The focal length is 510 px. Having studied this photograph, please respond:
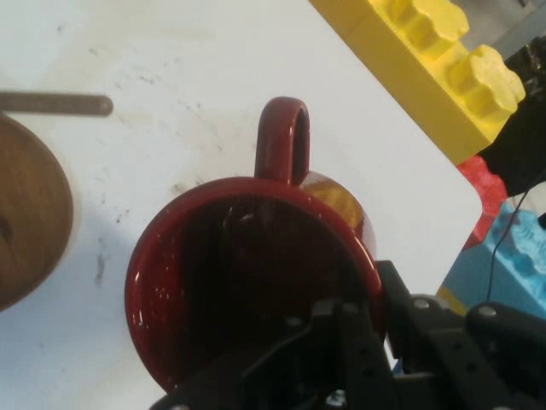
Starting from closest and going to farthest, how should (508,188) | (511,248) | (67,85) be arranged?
(67,85) < (511,248) < (508,188)

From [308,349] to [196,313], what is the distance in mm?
87

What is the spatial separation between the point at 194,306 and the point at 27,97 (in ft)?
0.375

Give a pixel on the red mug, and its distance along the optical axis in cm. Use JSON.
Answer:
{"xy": [247, 282], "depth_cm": 23.3}

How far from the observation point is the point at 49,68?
1.330 ft

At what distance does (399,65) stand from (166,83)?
509mm

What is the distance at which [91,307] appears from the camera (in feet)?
1.145

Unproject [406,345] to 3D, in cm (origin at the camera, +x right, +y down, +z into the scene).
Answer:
(3.5, 3.7, 13.7)

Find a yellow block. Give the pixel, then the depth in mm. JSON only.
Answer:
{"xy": [436, 61], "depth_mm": 849}

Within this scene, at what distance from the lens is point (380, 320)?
0.519 feet

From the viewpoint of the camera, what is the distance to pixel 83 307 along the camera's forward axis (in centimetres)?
34.6

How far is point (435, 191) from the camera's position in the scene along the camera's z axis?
0.572 meters

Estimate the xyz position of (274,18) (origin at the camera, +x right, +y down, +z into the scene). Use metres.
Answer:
(0.001, -0.200, 0.559)

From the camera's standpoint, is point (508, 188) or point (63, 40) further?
point (508, 188)

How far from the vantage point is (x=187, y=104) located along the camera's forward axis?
1.495 ft

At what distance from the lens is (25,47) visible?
403mm

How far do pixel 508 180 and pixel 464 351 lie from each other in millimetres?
1111

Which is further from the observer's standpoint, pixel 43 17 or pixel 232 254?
pixel 43 17

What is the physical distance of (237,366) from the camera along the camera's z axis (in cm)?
11.8
